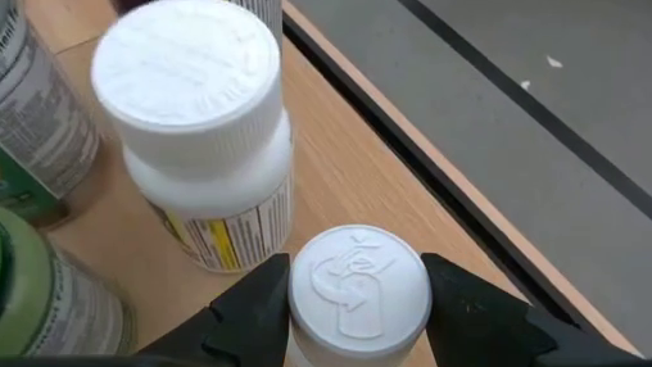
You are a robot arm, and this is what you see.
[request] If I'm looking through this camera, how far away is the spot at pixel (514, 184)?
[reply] It's 1200 millimeters away.
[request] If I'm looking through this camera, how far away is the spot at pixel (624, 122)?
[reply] It's 1328 millimeters away.
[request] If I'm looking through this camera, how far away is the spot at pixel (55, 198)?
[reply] It's 158 millimeters away.
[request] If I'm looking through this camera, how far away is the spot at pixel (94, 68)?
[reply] It's 95 millimeters away.
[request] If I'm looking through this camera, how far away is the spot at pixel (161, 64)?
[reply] It's 95 millimeters away.
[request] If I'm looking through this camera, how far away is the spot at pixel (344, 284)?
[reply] It's 93 millimeters away.
